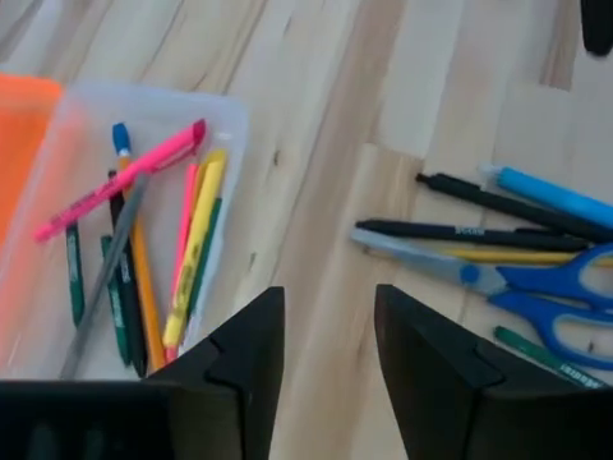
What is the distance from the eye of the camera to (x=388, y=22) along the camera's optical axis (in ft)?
1.077

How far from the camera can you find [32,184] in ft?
0.882

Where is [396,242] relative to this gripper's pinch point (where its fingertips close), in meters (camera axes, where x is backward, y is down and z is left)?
(-0.156, -0.013, -0.050)

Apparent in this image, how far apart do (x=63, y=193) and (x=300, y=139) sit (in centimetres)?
17.5

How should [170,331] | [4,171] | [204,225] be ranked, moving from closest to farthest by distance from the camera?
1. [170,331]
2. [204,225]
3. [4,171]

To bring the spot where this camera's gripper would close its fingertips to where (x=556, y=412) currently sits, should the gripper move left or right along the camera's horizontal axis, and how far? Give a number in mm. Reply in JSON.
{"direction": "right", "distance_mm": 19}

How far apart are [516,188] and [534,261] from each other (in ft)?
0.159

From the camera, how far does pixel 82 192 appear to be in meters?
0.293

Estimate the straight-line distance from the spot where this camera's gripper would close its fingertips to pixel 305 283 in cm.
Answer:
16.1

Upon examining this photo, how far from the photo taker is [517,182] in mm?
273

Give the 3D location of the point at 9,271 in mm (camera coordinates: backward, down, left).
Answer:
(-256, 27, 190)

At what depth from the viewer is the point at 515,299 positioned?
9.89 inches

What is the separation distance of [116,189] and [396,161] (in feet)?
0.633

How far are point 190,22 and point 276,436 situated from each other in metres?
0.320

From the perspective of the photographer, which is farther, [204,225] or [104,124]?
[104,124]

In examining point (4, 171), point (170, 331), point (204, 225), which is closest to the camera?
point (170, 331)

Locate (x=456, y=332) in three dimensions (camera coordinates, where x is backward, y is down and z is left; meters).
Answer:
(-0.077, 0.019, -0.028)

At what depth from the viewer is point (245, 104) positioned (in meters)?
0.314

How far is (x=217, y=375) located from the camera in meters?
0.061

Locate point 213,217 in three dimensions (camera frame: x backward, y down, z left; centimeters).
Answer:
(-27.5, -0.8, 6.2)

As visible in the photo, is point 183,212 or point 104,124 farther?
point 104,124

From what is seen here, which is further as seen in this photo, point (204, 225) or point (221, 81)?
point (221, 81)

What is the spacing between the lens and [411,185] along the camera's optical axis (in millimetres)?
286

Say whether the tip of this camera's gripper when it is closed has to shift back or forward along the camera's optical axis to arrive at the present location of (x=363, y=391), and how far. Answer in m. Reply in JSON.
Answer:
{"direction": "forward", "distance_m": 0.139}

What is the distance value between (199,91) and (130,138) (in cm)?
6.4

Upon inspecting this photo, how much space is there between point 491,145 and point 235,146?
0.179 metres

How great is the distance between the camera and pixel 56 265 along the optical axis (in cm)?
27.9
